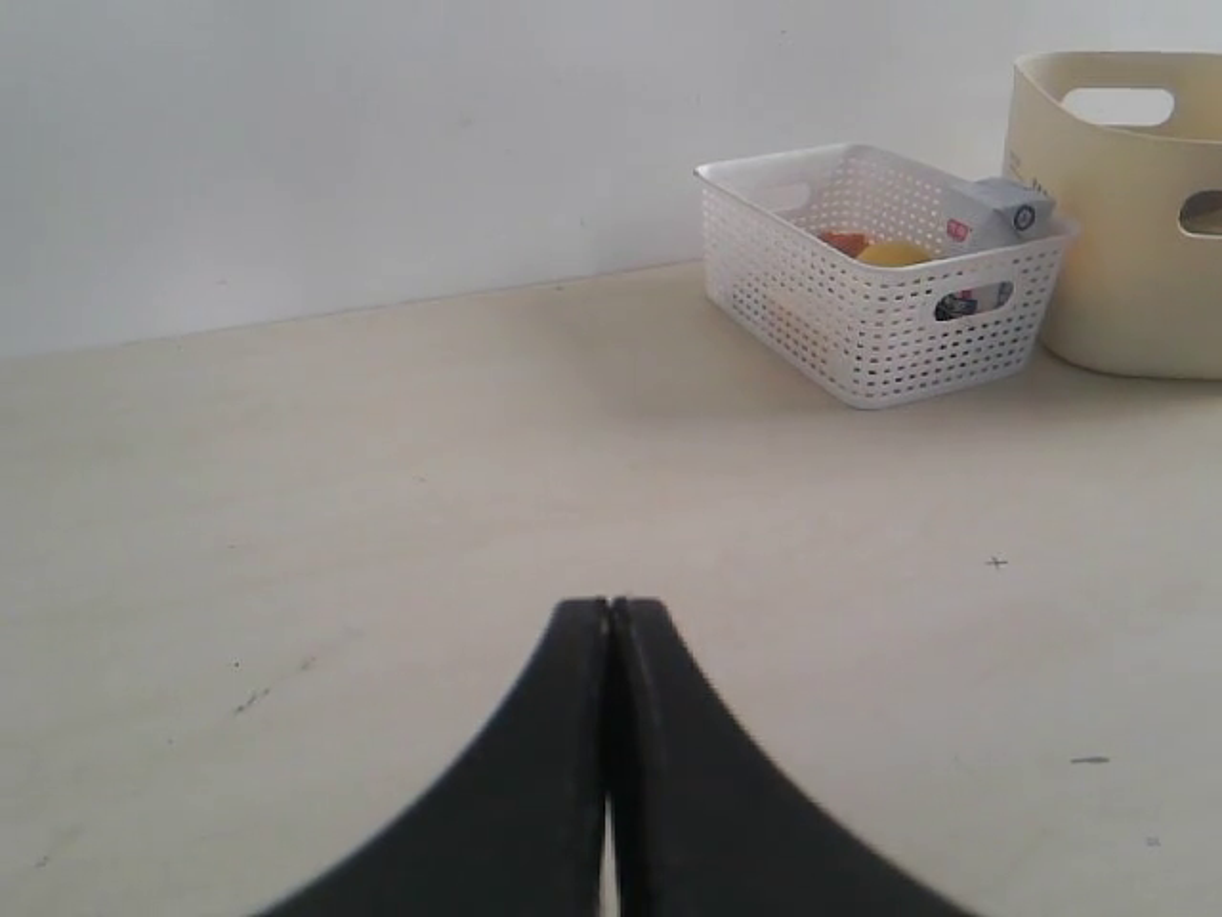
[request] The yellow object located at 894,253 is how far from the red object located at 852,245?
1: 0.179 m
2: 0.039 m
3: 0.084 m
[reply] 3: 0.084 m
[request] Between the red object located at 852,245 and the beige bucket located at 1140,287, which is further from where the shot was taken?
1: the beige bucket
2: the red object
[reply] 2: the red object
